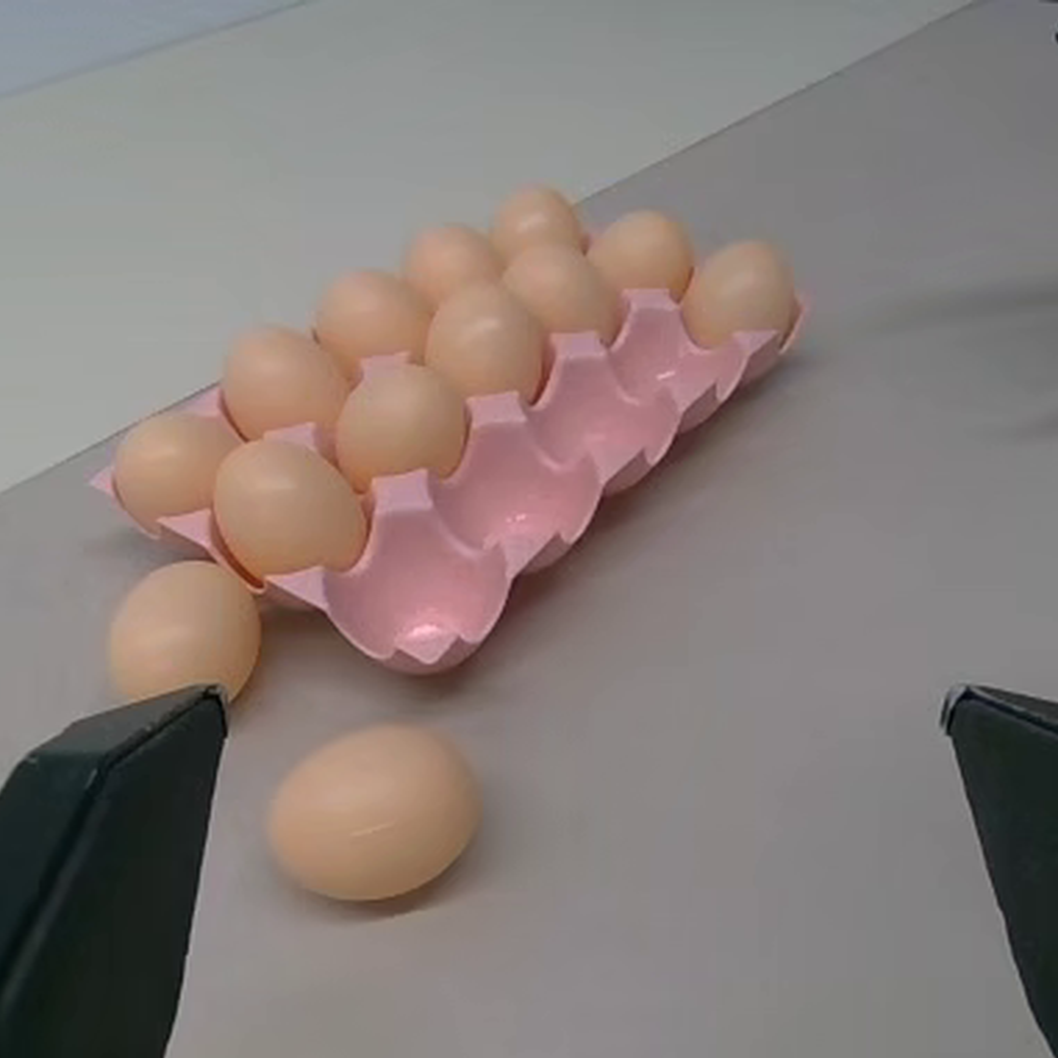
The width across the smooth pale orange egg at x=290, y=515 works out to 3.9 cm.
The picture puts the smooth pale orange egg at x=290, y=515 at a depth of 28.4 cm.
